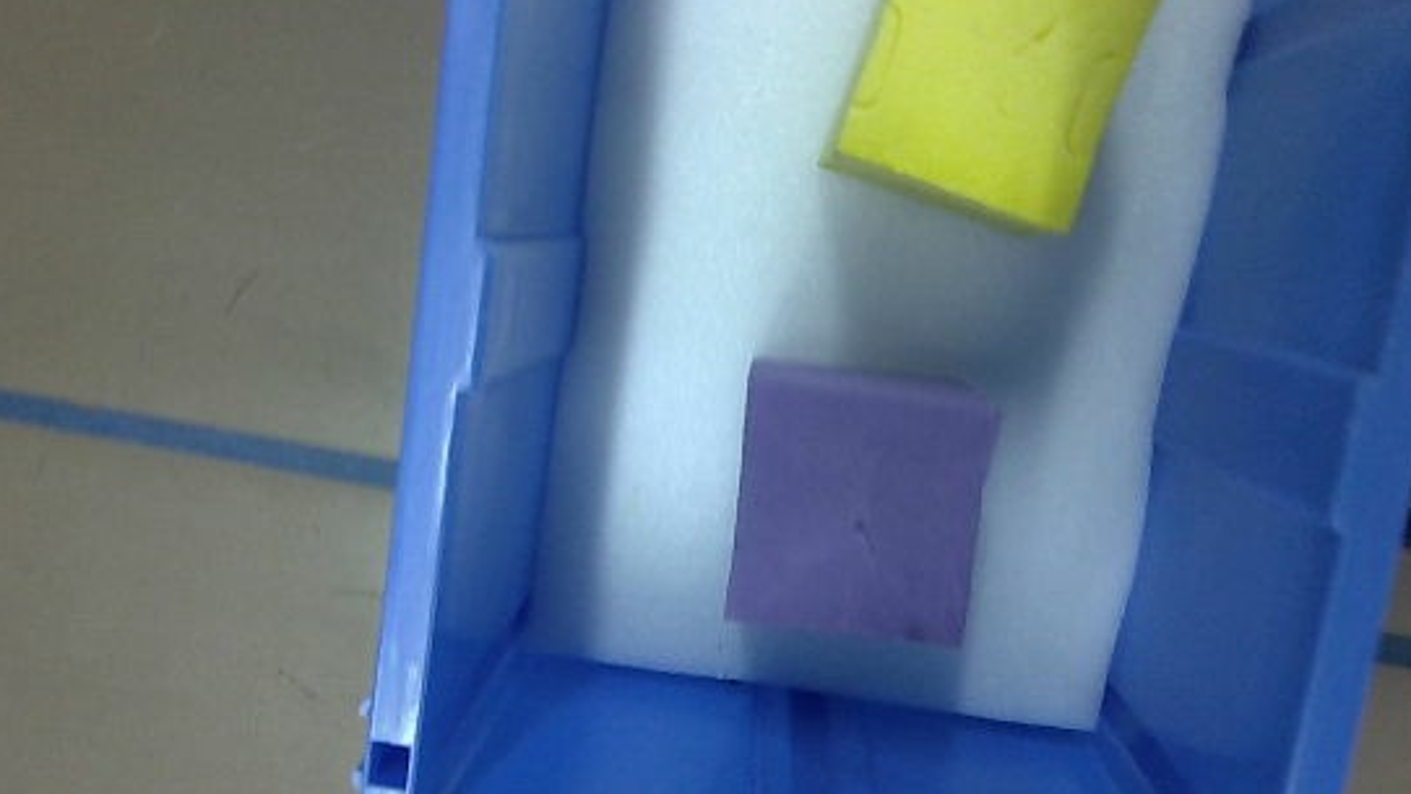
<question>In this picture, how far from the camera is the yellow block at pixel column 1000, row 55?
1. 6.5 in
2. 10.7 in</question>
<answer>2. 10.7 in</answer>
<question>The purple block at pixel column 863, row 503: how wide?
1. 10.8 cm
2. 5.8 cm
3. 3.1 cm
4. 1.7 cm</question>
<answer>2. 5.8 cm</answer>
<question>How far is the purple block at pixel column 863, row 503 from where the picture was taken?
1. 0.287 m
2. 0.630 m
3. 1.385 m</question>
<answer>1. 0.287 m</answer>
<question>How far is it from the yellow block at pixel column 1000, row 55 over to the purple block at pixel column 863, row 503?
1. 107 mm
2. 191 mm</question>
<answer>1. 107 mm</answer>
